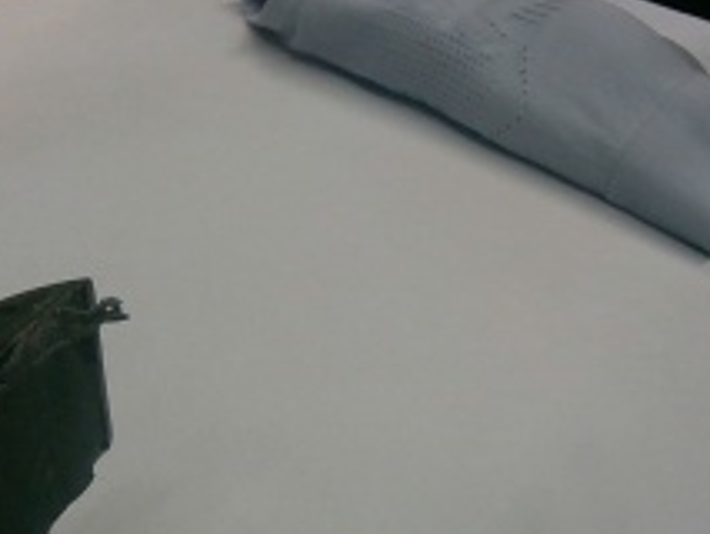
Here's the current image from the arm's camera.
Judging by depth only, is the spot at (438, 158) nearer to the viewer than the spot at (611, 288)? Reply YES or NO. NO
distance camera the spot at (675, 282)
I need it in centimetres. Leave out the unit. 27.5
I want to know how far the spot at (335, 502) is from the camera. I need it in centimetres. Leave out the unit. 18.1
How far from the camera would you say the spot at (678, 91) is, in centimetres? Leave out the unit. 34.5
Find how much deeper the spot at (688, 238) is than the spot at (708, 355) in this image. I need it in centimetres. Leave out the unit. 5.6
